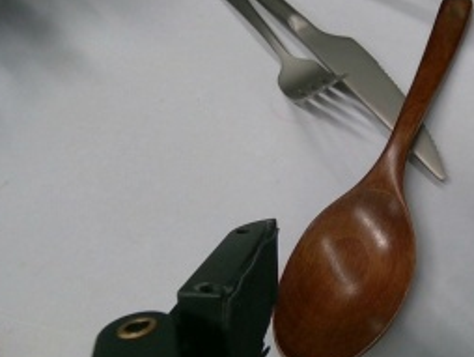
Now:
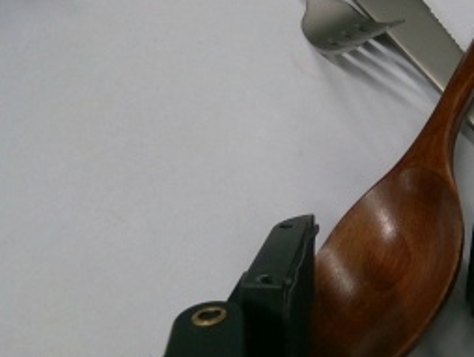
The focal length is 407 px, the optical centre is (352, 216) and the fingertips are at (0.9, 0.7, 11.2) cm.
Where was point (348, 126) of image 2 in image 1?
[314, 157]
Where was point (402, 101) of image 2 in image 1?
[356, 135]
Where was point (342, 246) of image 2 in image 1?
[307, 248]
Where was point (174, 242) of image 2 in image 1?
[178, 257]
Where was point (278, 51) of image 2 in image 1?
[260, 102]
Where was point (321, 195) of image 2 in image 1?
[294, 212]
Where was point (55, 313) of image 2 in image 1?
[85, 318]
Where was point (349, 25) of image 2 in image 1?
[315, 78]
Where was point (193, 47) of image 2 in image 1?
[192, 103]
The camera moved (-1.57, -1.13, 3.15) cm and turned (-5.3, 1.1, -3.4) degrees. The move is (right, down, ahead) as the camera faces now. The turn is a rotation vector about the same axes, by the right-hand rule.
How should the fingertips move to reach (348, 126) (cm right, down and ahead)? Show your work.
Same point in image 1: (314, 157)
Lens distortion: small
Without the rotation = (314, 157) rotated by (5.3, -1.1, 3.4) degrees = (310, 115)
Shift in x = 310 − 348 = -38 px
Pixels from centre = 310 − 352 = -42 px
Depth = (focal length × move right − pixels from centre × move ahead) / shift = (407 × (-1.57) − (-42) × 3.15) / (-38) = (-638.99 − (-132.3)) / (-38) = -506.69 / (-38) = 13.3 cm
Right of the camera = (x − centre x) × depth / focal length = (348 − 352) × 13.3 / 407 = -0.1 cm
Down from the camera = (y − centre y) × depth / focal length = (126 − 216) × 13.3 / 407 = -2.9 cm
From the fingertips = (right, down, depth) − fingertips = (-0.1, -2.9, 13.3) − (0.9, 0.7, 11.2) = (-1.0, -3.6, 2.1) cm
Between the fingers? no
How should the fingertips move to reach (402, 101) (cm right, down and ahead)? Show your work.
Same point in image 1: (356, 135)
Lens distortion: small
Without the rotation = (356, 135) rotated by (5.3, -1.1, 3.4) degrees = (354, 95)
Shift in x = 354 − 402 = -48 px
Pixels from centre = 354 − 352 = 2 px
Depth = (focal length × move right − pixels from centre × move ahead) / shift = (407 × (-1.57) − 2 × 3.15) / (-48) = (-638.99 − 6.3) / (-48) = -645.29 / (-48) = 13.4 cm
Right of the camera = (x − centre x) × depth / focal length = (402 − 352) × 13.4 / 407 = 1.6 cm
Down from the camera = (y − centre y) × depth / focal length = (101 − 216) × 13.4 / 407 = -3.8 cm
From the fingertips = (right, down, depth) − fingertips = (1.6, -3.8, 13.4) − (0.9, 0.7, 11.2) = (0.7, -4.5, 2.2) cm
Between the fingers? no
